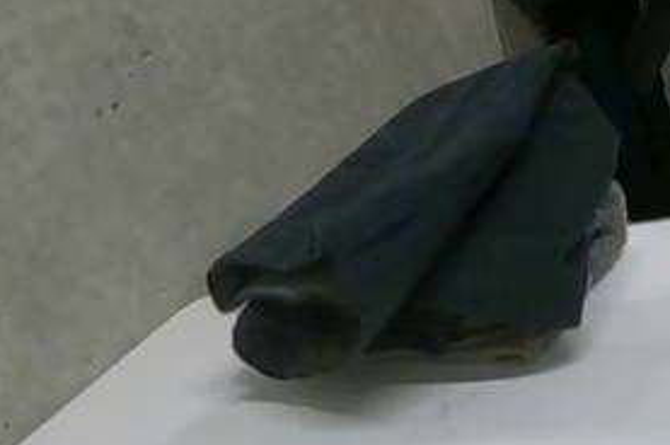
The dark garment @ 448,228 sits 0.549 m from the camera.
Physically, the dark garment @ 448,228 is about 0.265 m in length.
